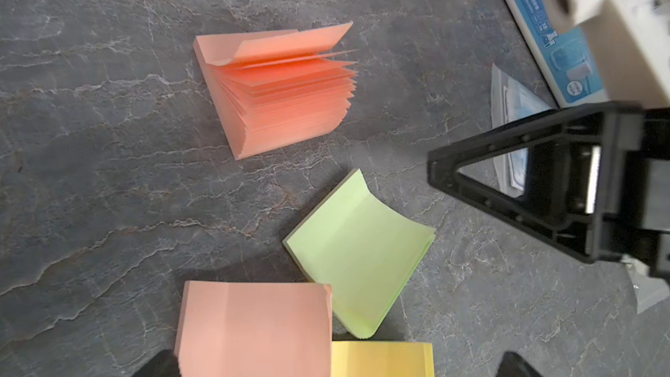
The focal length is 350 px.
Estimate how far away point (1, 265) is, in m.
0.150
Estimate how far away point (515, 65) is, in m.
0.457
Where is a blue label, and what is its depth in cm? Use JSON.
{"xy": [565, 52], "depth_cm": 45.5}
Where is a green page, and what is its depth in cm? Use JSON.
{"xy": [358, 247], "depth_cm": 23.9}
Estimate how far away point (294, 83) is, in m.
0.198
